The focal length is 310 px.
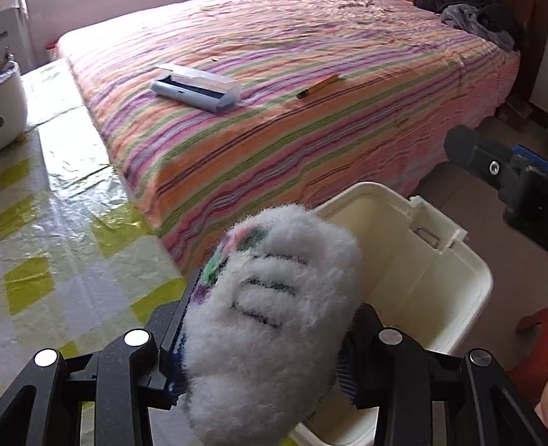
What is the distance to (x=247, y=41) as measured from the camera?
2.096 ft

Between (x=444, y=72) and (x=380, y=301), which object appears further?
(x=444, y=72)

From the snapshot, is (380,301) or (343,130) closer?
(380,301)

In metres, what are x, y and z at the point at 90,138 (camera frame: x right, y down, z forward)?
(-0.264, -0.118, 0.384)

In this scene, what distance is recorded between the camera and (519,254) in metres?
0.80

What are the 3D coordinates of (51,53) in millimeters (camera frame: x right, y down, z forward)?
(-1675, -1249, 1666)

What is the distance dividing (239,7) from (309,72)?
0.80 m

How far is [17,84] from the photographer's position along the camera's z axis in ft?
1.14

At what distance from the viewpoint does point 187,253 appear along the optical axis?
364 mm

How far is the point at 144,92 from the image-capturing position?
45.9cm

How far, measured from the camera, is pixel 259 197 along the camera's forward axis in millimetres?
425

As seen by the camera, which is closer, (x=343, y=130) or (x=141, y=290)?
(x=141, y=290)

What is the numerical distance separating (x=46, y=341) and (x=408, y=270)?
35.0cm

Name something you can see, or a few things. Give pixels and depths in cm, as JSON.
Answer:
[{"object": "cream bin", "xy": [464, 275], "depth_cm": 25.4}, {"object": "open grey case", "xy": [197, 91], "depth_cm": 41.0}, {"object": "fluffy white wad", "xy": [275, 326], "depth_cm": 7.6}, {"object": "yellow pencil-like stick", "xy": [318, 85], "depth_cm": 45.3}]

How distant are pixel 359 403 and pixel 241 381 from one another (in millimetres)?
30

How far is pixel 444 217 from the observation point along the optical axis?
273mm

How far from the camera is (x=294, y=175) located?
0.45 metres

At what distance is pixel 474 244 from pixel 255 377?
0.98m
